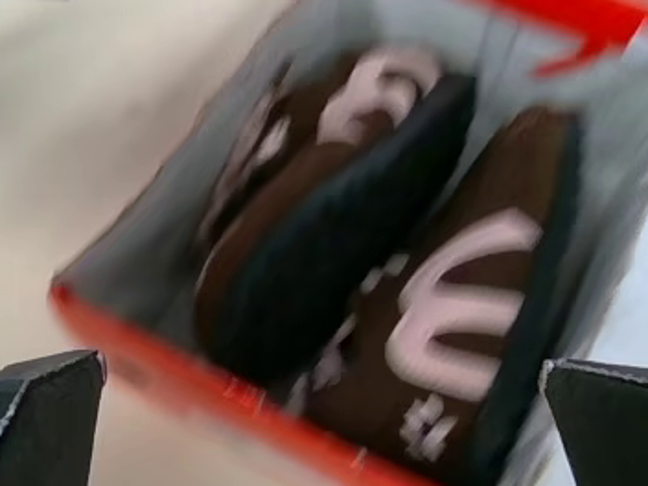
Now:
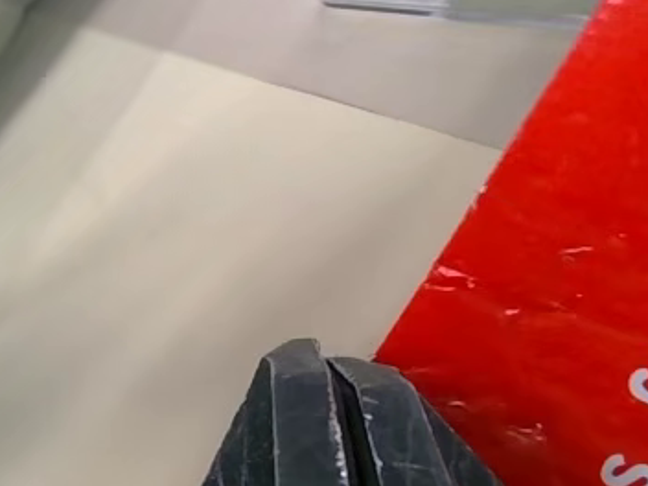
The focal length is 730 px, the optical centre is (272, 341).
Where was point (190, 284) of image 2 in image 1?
[87, 58]
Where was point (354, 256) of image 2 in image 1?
[197, 53]
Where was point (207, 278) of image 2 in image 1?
[99, 56]
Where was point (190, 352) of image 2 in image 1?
[92, 98]
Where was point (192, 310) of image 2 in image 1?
[90, 74]
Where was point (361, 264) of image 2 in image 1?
[201, 58]
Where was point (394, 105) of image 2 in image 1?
out of view
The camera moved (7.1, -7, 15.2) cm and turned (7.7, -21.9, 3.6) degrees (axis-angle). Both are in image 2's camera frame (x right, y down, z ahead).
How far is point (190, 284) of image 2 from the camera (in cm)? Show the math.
Same point in image 1: (87, 58)
Lens distortion: small
With the camera's turn undone = (87, 58) rotated by (-7.7, 21.9, -3.6) degrees = (359, 175)
Disparity in x = 359 − 190 = 169 px
Pixels from centre = 359 − 272 = 87 px
Depth = (focal length × move right − pixels from centre × move ahead) / disparity = (730 × 7.1 − 87 × 15.2) / 169 = (5183 − 1322.4) / 169 = 3860.6 / 169 = 22.8 cm
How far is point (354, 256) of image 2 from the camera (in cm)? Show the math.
Same point in image 1: (197, 53)
Lens distortion: small
With the camera's turn undone = (197, 53) rotated by (-7.7, 21.9, -3.6) degrees = (464, 152)
Disparity in x = 464 − 354 = 110 px
Pixels from centre = 464 − 272 = 192 px
Depth = (focal length × move right − pixels from centre × move ahead) / disparity = (730 × 7.1 − 192 × 15.2) / 110 = (5183 − 2918.4) / 110 = 2264.6 / 110 = 20.6 cm
